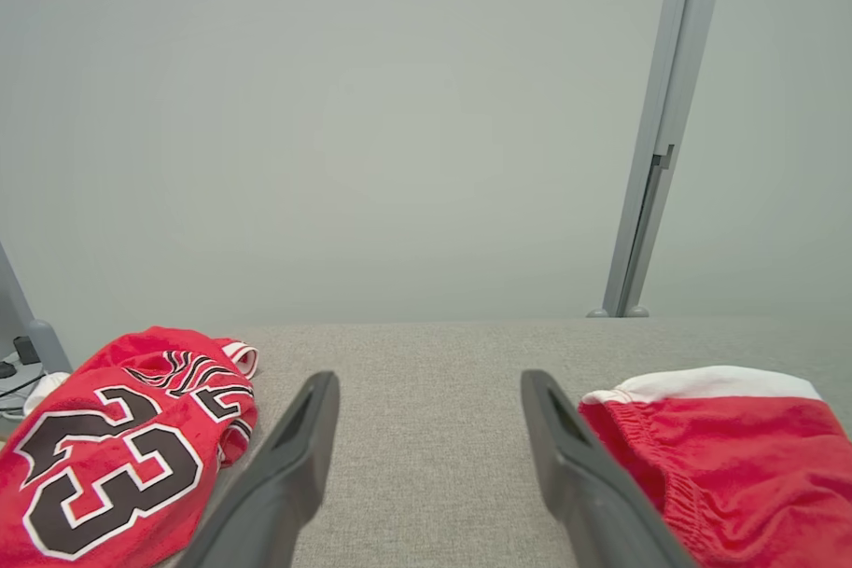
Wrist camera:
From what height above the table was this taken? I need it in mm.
207 mm.
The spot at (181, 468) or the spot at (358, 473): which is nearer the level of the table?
The spot at (358, 473).
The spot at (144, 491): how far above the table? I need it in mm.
31 mm.
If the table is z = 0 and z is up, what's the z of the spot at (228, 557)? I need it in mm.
150 mm.
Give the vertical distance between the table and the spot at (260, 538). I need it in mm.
149 mm.
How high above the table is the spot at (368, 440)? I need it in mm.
0 mm.
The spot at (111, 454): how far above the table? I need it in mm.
47 mm.
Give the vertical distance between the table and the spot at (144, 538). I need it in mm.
16 mm.
